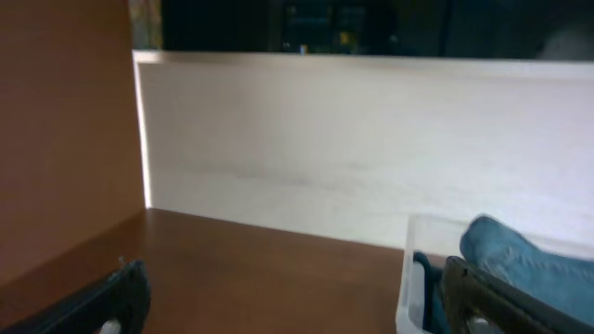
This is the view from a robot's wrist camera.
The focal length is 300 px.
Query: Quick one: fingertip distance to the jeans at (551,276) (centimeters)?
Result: Approximately 36.8 cm.
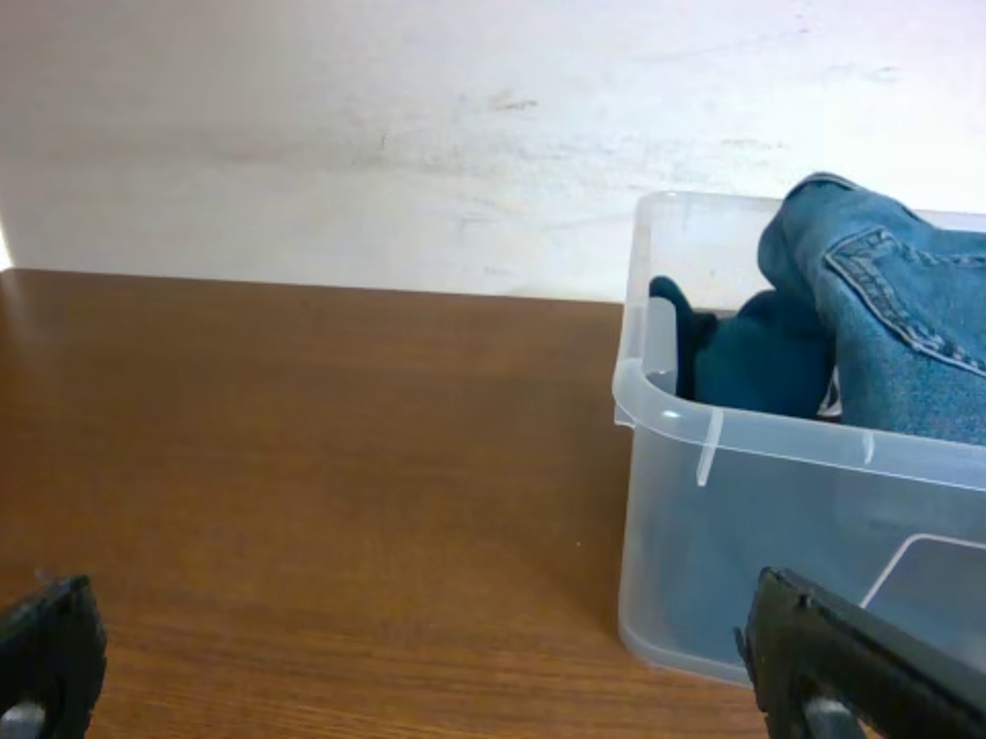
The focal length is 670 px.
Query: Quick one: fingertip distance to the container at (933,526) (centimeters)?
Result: Approximately 18.8 cm.
